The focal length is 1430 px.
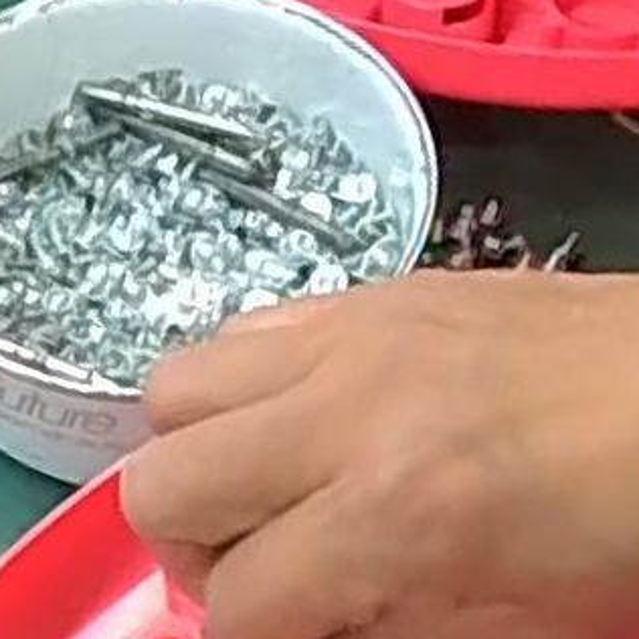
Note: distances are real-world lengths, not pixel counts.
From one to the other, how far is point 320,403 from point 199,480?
0.088 feet

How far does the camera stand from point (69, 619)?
0.32m

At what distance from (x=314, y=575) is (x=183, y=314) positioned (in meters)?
0.16

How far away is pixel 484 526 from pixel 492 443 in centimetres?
1.4

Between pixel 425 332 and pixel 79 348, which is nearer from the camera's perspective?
pixel 425 332

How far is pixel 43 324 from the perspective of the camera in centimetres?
39.1

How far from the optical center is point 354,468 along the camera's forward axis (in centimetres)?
24.3

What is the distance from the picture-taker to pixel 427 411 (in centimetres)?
24.7

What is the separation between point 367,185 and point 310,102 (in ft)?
0.11

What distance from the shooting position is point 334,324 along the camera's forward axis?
10.95 inches

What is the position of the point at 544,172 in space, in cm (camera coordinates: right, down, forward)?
(7.0, -4.6, 45.6)

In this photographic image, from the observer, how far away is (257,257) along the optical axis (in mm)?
405

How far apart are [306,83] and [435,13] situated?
0.04 meters

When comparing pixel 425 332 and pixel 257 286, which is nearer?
pixel 425 332

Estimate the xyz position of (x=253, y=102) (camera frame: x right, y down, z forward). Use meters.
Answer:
(-0.020, -0.065, 0.429)

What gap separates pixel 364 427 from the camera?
24.8cm

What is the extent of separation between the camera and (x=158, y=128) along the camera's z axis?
42.2cm

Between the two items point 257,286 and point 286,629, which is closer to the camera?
point 286,629

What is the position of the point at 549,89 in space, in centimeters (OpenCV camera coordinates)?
(6.3, -6.4, 40.5)

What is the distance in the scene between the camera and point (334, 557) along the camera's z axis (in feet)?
0.81
